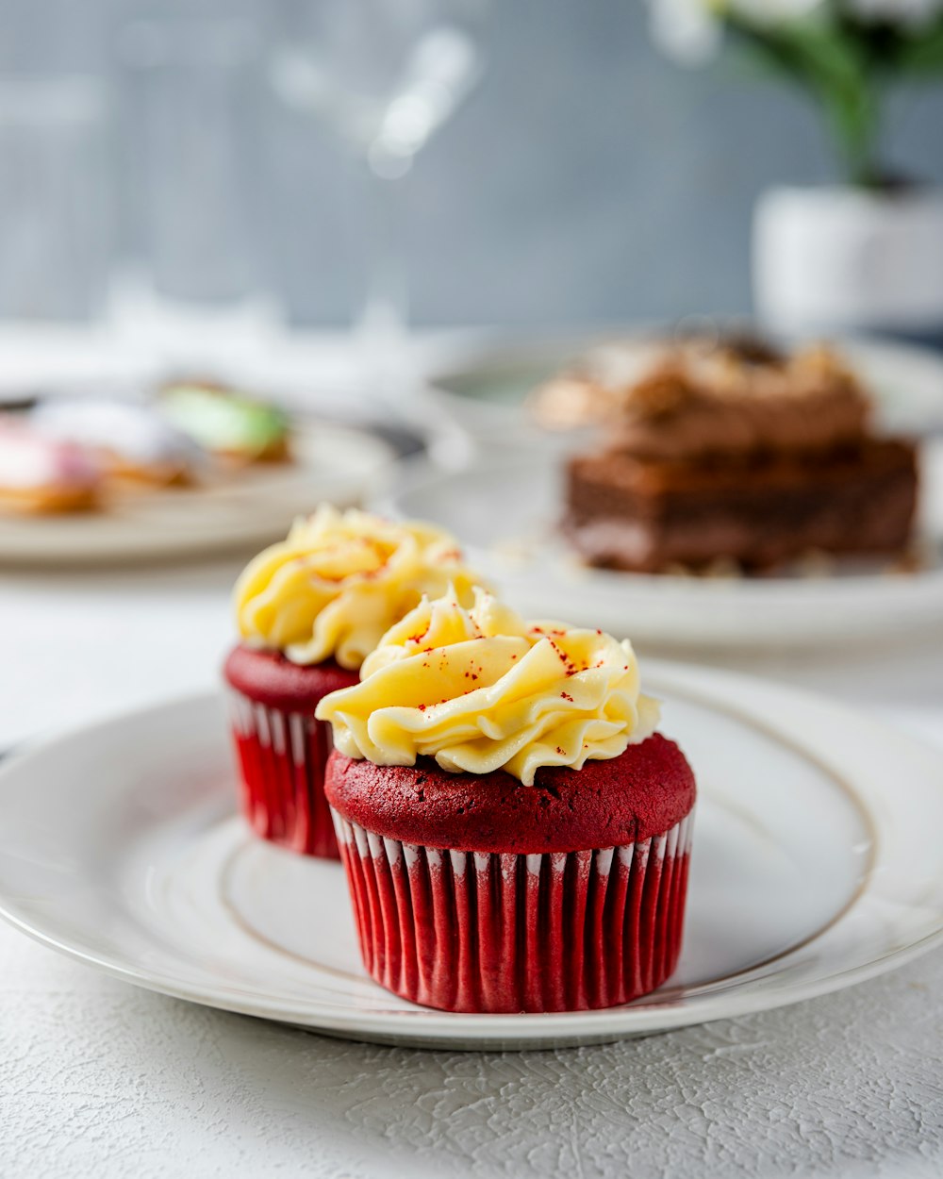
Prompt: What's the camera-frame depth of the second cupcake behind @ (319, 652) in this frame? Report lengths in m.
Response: 0.522

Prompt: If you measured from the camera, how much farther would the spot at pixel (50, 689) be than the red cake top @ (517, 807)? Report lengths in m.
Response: 0.208

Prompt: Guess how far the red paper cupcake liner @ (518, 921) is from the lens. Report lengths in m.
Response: 0.444

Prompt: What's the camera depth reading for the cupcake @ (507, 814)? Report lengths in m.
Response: 0.437

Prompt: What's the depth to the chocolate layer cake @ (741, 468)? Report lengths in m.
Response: 0.785

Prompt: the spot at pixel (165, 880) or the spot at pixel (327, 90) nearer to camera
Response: spot at pixel (165, 880)

